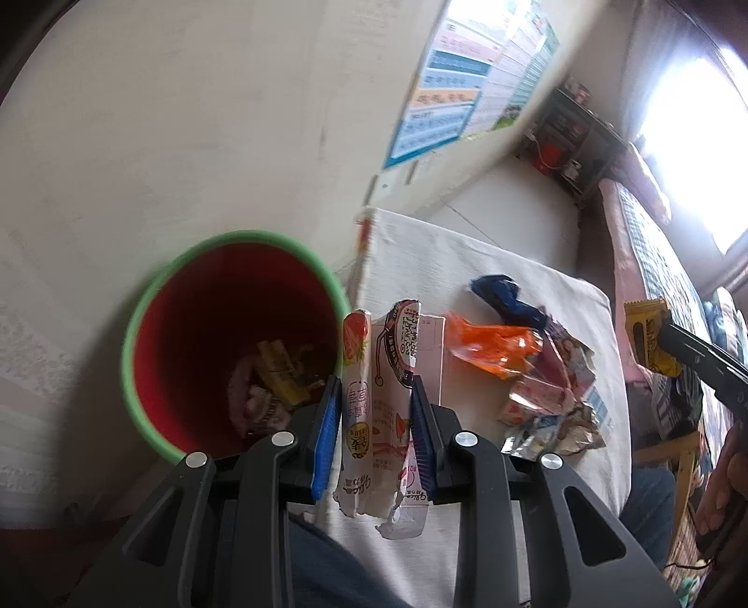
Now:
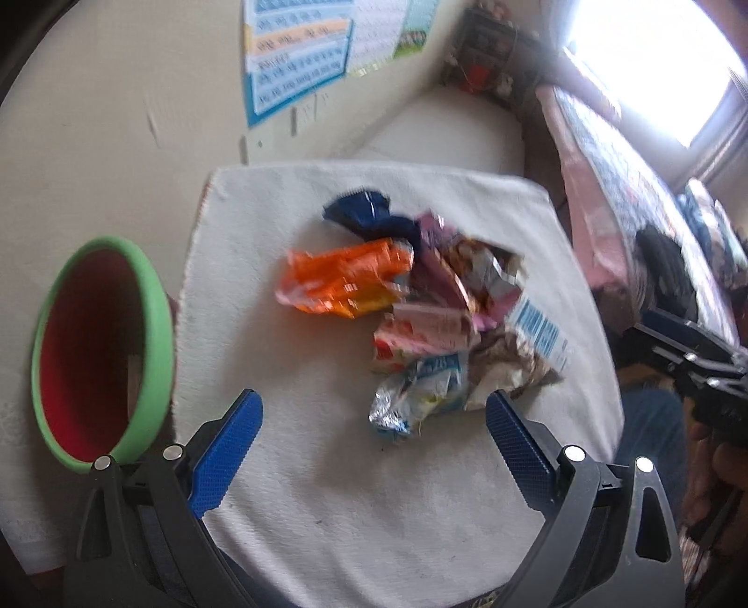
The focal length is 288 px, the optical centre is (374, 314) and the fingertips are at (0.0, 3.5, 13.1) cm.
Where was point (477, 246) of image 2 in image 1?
[576, 343]
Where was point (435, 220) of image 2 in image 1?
[549, 315]
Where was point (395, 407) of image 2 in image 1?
[519, 447]
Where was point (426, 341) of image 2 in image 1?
[538, 404]
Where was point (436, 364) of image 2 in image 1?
[545, 421]
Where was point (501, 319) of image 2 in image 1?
[579, 397]
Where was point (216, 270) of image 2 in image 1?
[387, 309]
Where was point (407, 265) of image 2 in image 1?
[538, 349]
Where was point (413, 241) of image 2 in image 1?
[539, 330]
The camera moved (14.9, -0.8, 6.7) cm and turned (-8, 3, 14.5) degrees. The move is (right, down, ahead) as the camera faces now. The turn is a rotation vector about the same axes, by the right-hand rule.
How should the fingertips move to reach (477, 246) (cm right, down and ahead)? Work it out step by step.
Match in image 1: (576, 343)
Lens distortion: too large to triangulate
Estimated depth ≈ 25.6 cm
Right of the camera ≈ 9.7 cm
Down from the camera ≈ -6.5 cm
From the fingertips = (right, down, depth) - fingertips = (9.7, -6.5, 25.6) - (0.0, 3.5, 13.1) = (9.7, -10.0, 12.5) cm
Would closing now pinch that exact spot? no
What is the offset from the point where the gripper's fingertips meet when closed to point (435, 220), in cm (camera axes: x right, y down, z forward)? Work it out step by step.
Match in image 1: (549, 315)
Lens distortion: too large to triangulate
Estimated depth ≈ 27.9 cm
Right of the camera ≈ 6.3 cm
Down from the camera ≈ -9.6 cm
From the fingertips = (right, down, depth) - fingertips = (6.3, -9.6, 27.9) - (0.0, 3.5, 13.1) = (6.3, -13.1, 14.8) cm
Would closing now pinch that exact spot? no
